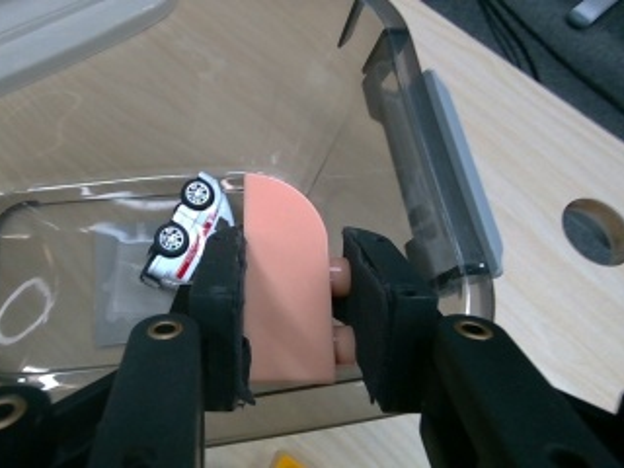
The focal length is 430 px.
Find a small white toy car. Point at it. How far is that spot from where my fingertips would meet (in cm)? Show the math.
Where the fingertips would meet: pixel (292, 258), depth ≈ 11.2 cm
Small white toy car: pixel (203, 215), depth ≈ 21.6 cm
Ahead = object depth - fingertip depth = 21.6 - 11.2 = 10.4 cm
Right of the fingertips ≈ -3.7 cm
Down from the fingertips ≈ -1.6 cm
Distance = sqrt(ahead^2 + right^2 + down^2) = sqrt(10.4^2 + (-3.7)^2 + (-1.6)^2) = 11.2 cm
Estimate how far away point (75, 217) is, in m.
0.25
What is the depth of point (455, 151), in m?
0.15
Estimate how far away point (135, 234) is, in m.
0.25
